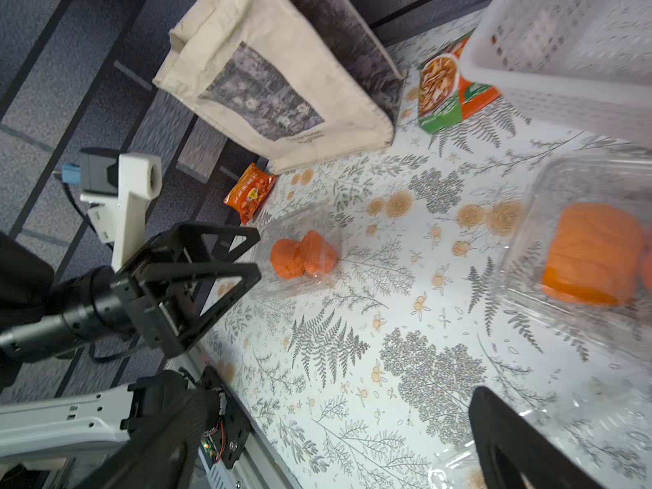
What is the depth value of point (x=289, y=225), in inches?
22.7 in
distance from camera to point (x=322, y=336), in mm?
415 mm
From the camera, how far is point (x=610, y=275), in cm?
19.2 cm
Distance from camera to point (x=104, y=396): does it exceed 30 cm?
yes
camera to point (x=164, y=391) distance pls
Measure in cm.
42.8 cm
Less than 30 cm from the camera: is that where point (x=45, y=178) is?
no
